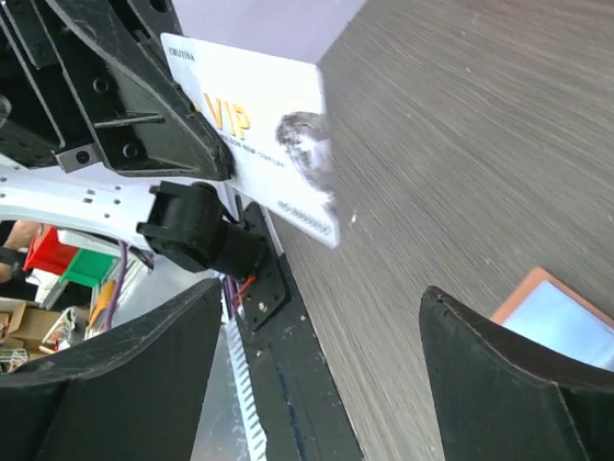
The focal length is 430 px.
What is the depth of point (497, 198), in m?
0.345
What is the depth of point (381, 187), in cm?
44.8
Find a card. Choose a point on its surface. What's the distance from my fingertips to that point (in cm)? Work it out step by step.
Where the fingertips would meet: pixel (318, 292), depth ≈ 14.9 cm
Card: pixel (260, 121), depth ≈ 12.7 cm
Forward = object depth - fingertip depth = 12.7 - 14.9 = -2.2 cm
Right of the fingertips ≈ -1.7 cm
Down from the fingertips ≈ -5.3 cm
Total distance = sqrt(forward^2 + right^2 + down^2) = sqrt((-2.2)^2 + (-1.7)^2 + (-5.3)^2) = 6.0 cm
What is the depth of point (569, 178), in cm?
30.7
